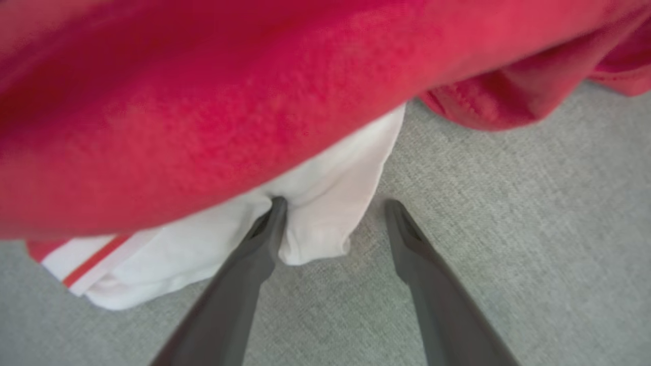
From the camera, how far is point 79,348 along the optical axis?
10.2cm

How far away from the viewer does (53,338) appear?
102 millimetres

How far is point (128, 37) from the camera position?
0.074 meters

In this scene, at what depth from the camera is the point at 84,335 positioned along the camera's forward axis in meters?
0.100

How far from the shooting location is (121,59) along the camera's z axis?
0.240 ft

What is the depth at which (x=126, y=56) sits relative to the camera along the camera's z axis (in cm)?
7.3
